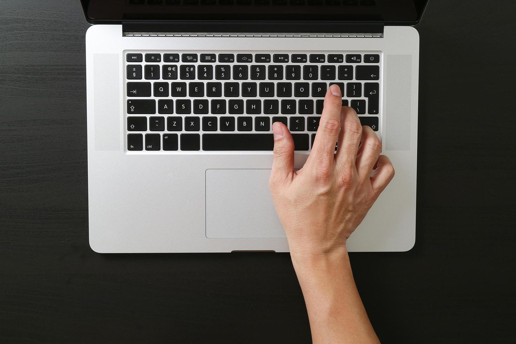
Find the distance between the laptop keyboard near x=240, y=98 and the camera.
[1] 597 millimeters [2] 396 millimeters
2
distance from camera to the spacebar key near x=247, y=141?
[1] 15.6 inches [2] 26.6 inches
1
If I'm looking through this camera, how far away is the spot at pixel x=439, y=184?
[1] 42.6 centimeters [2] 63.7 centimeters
1
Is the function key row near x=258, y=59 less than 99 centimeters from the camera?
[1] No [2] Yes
2
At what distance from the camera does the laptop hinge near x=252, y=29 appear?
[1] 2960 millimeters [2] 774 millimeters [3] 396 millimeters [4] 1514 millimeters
3
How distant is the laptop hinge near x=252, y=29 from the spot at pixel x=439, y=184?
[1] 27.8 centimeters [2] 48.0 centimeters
1
